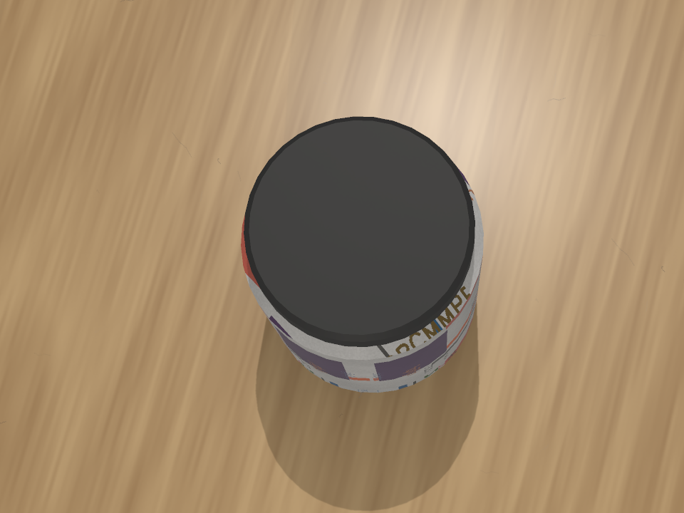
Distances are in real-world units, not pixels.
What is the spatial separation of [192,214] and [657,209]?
0.190 meters

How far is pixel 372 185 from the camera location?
0.482m

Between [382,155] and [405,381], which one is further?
[405,381]

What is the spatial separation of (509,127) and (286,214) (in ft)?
0.511

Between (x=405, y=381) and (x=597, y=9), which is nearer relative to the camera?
(x=405, y=381)

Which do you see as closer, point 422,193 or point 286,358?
point 422,193

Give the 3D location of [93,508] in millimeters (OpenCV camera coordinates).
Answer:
(-99, 100, 582)

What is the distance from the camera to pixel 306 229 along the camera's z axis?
0.480m

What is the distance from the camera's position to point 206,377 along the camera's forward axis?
59.0 cm

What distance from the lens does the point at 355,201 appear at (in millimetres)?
481

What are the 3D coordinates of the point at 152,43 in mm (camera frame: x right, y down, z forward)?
(-80, -90, 622)

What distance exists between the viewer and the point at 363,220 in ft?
1.573

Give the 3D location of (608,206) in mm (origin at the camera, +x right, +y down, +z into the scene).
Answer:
(108, -20, 594)

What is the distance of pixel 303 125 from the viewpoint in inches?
24.02

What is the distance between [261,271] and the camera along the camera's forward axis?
0.478 m

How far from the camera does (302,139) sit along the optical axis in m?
0.487

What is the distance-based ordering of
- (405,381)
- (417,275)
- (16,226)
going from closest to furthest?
(417,275) → (405,381) → (16,226)

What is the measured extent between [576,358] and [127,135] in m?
0.207

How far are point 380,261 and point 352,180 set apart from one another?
0.029 metres

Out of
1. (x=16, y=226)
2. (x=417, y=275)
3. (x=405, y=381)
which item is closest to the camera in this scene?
(x=417, y=275)

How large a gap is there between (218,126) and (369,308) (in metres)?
0.168

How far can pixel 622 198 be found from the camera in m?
0.595

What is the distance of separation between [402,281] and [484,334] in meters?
0.121
